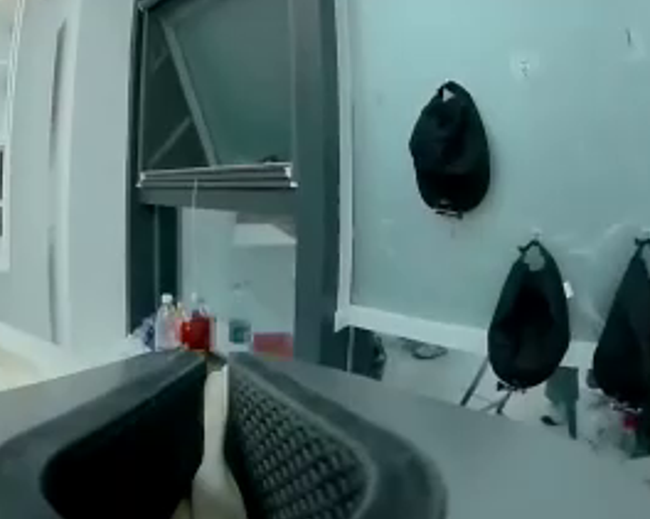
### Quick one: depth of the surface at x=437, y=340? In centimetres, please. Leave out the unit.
80.9

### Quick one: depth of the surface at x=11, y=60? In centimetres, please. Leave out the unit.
92.5

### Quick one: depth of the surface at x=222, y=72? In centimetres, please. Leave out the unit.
120.8

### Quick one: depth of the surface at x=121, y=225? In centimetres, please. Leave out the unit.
134.4

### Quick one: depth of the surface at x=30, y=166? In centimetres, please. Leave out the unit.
112.4

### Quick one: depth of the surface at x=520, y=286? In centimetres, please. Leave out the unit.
66.5

